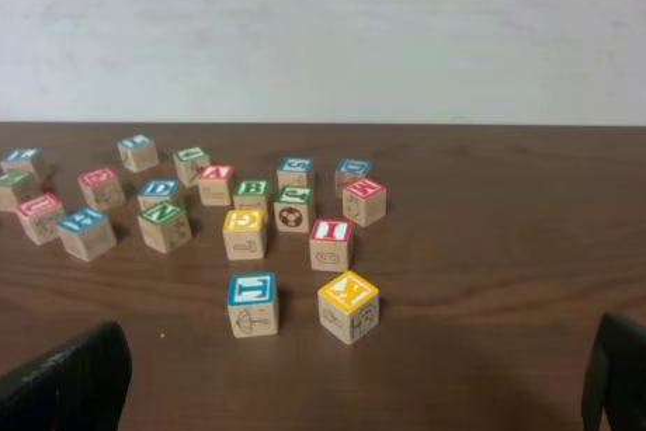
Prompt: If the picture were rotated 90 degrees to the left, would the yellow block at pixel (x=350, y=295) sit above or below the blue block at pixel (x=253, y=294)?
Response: above

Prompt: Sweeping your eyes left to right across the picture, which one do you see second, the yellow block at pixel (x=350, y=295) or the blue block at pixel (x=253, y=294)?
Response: the yellow block

